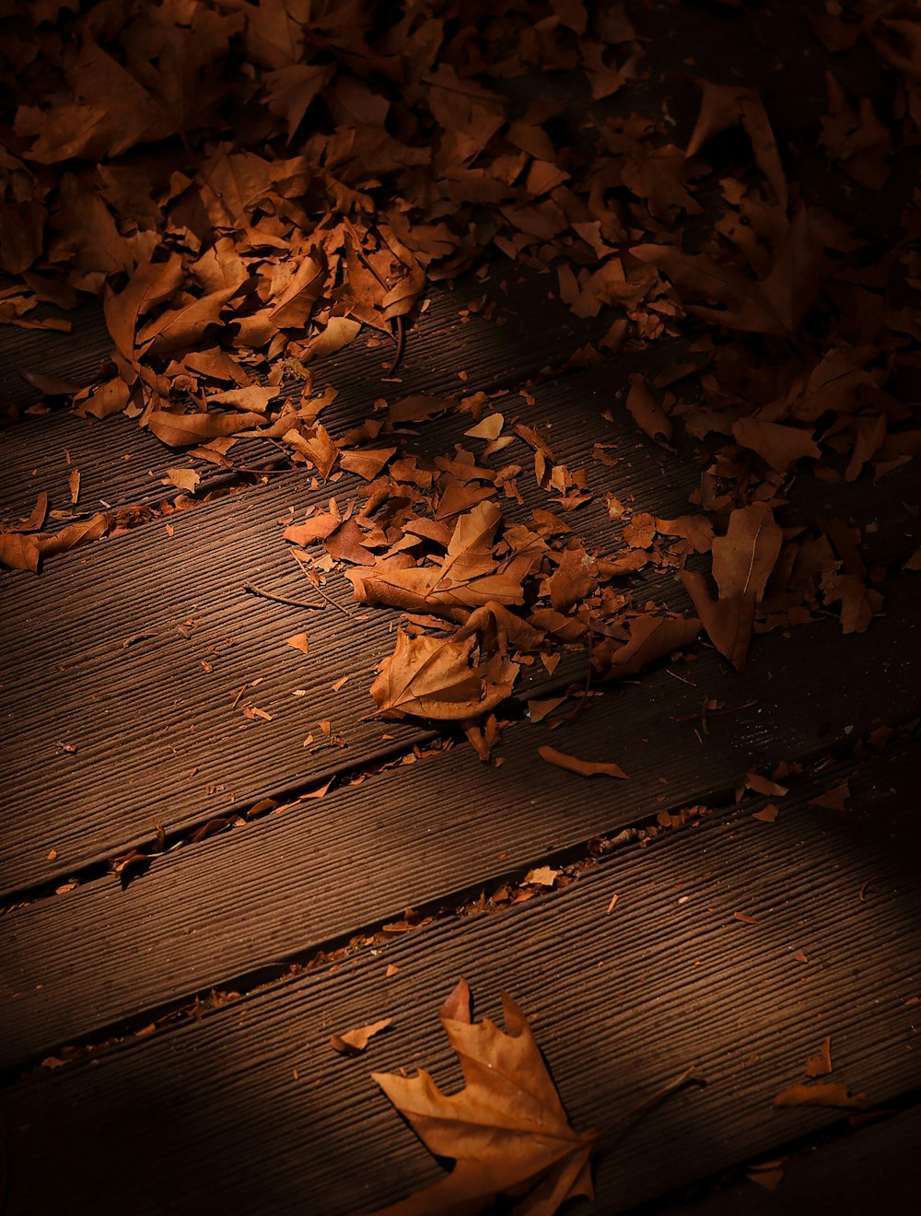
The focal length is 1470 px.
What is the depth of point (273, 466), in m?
0.70
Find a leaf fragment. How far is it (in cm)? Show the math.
Position in the image: (581, 764)
Endpoints: (537, 753), (626, 776)
Apparent size = √((626 - 537)² + (776 - 753)²) = 92 px
Real size ≈ 4.1 cm
Depth = focal length · real size / apparent size = 1470 · 4.1 / 92 = 65.5 cm
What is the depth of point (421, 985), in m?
0.63
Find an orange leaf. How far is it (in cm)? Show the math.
Position in the image: (197, 426)
Endpoints: (149, 428), (263, 420)
Apparent size = √((263 - 149)² + (428 - 420)²) = 114 px
Real size ≈ 5.5 cm
Depth = focal length · real size / apparent size = 1470 · 5.5 / 114 = 70.9 cm
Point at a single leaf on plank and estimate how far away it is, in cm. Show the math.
Position in the image: (440, 680)
Endpoints: (376, 679), (514, 681)
Apparent size = √((514 - 376)² + (681 - 679)²) = 138 px
Real size ≈ 6.2 cm
Depth = focal length · real size / apparent size = 1470 · 6.2 / 138 = 66.0 cm
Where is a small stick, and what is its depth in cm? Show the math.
Position in the image: (277, 597)
Endpoints: (243, 586), (320, 607)
Apparent size = √((320 - 243)² + (607 - 586)²) = 80 px
Real size ≈ 3.7 cm
Depth = focal length · real size / apparent size = 1470 · 3.7 / 80 = 68.0 cm
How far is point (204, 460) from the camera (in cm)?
70.4
